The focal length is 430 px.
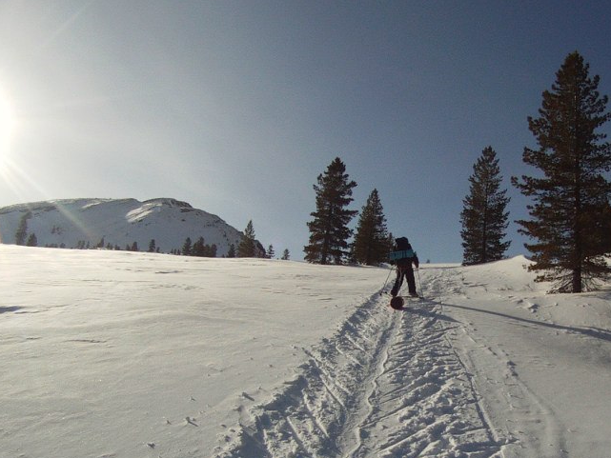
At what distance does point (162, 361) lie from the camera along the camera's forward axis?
716cm

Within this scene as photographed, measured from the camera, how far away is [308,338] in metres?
8.83

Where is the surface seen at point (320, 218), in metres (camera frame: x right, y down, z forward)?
(1.91, -0.52, 37.50)

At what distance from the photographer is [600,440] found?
165 inches

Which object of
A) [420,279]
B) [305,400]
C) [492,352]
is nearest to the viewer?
[305,400]

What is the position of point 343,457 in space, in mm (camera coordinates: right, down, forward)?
(432, 2544, 4444)

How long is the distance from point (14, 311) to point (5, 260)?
1613cm

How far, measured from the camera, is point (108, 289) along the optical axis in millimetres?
13376

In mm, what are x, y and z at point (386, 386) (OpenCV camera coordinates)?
(1324, 2544, 6474)

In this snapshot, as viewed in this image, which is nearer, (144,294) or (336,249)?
(144,294)

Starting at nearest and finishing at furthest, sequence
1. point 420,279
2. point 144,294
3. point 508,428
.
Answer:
point 508,428 < point 144,294 < point 420,279

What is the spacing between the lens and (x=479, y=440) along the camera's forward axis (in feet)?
14.8

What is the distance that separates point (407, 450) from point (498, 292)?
12848 millimetres

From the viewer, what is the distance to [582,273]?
15.6 meters

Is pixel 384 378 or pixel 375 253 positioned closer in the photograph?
pixel 384 378

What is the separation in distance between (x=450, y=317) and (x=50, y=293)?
1004 centimetres

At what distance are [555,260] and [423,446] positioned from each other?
14.6 meters

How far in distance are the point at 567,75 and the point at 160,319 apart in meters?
17.3

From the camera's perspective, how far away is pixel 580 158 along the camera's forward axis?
51.0 feet

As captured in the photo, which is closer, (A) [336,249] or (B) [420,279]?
(B) [420,279]

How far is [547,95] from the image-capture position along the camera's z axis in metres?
16.7

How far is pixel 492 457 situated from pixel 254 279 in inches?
553

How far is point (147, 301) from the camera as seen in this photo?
11.7 metres
